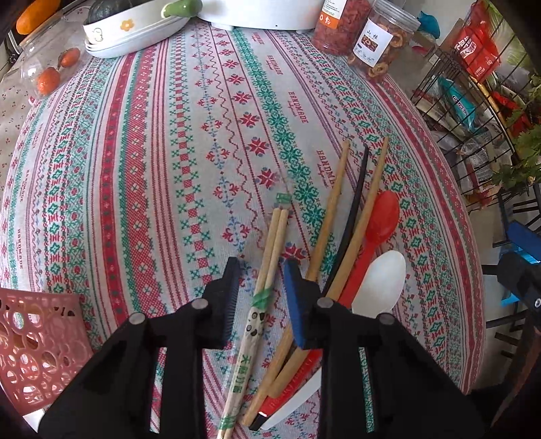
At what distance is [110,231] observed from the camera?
12.0 cm

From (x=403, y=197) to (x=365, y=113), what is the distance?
0.318 ft

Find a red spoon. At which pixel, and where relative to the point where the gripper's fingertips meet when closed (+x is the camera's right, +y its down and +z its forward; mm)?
(383, 212), offset (93, -35, 7)

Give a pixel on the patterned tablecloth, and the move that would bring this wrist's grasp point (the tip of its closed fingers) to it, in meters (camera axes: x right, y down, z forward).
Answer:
[152, 168], offset (-0.080, -0.067, 0.006)

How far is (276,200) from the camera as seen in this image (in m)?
0.141

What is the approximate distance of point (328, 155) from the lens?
0.158 metres

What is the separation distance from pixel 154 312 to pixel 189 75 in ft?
0.696

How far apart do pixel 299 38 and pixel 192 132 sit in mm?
226

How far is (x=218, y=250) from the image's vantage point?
12.6cm

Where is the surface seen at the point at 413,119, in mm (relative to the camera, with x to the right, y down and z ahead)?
(197, -120, 195)

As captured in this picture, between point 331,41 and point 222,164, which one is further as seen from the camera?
point 331,41

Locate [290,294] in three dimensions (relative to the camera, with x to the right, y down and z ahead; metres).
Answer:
(0.014, 0.039, 0.092)

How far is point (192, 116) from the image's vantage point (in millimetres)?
154

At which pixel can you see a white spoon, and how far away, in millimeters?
(385,280), 118 millimeters

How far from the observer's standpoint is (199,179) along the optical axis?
139 millimetres

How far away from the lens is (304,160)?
0.153 m

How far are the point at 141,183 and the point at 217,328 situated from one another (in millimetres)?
116

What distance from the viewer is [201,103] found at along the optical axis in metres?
0.159

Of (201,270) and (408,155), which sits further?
(408,155)

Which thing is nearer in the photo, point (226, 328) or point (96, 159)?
point (226, 328)

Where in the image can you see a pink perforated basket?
(37, 344)

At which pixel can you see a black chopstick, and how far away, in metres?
(358, 196), 0.147 metres
